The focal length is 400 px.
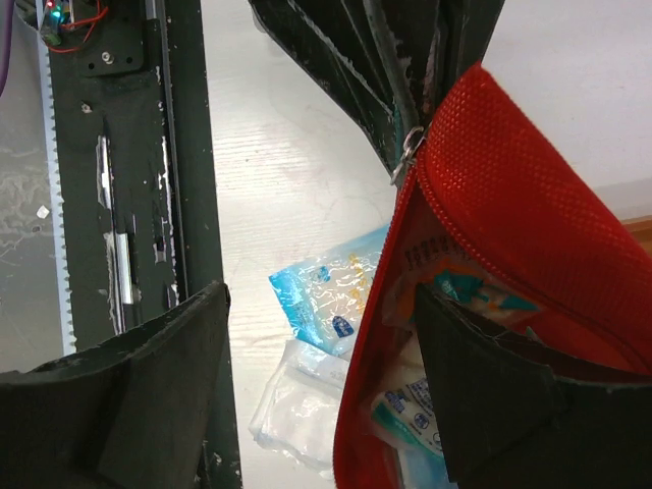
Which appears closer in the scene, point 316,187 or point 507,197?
point 507,197

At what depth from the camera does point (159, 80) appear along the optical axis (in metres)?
0.385

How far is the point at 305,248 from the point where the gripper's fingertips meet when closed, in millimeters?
221

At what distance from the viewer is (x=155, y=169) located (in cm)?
38.6

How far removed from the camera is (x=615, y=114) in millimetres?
336

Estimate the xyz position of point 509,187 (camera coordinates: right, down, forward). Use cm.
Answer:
(3.4, -1.1, 7.2)

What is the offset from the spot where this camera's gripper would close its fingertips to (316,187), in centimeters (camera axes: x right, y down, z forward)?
(-0.7, -7.0, 21.8)

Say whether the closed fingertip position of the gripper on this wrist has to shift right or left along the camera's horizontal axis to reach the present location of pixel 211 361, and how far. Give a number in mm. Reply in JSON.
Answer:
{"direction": "left", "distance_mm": 34}

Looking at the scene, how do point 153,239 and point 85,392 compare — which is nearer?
point 85,392

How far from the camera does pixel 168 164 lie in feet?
1.262

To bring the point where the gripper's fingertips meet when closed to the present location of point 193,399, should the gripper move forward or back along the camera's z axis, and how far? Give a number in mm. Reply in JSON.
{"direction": "back", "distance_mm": 43}

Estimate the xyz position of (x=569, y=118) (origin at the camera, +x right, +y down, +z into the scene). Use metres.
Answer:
(0.211, -0.110, 0.341)

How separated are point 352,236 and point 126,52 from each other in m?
0.281

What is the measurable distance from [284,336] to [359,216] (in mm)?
132

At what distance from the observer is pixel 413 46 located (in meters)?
0.081

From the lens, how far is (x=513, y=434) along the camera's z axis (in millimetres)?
72

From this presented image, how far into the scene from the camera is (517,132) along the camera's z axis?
6.8 centimetres

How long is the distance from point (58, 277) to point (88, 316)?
1.97 inches

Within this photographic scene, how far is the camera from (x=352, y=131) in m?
0.363

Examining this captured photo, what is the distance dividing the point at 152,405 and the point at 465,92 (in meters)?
0.087

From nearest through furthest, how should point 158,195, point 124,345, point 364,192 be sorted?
point 124,345 < point 364,192 < point 158,195

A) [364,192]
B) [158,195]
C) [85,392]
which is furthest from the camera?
[158,195]

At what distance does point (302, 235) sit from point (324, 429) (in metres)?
0.181

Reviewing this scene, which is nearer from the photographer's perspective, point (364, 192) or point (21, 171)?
point (364, 192)

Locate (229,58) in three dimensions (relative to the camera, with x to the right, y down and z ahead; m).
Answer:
(-0.092, -0.179, 0.377)

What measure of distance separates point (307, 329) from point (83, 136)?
0.958 ft

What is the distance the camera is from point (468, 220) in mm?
81
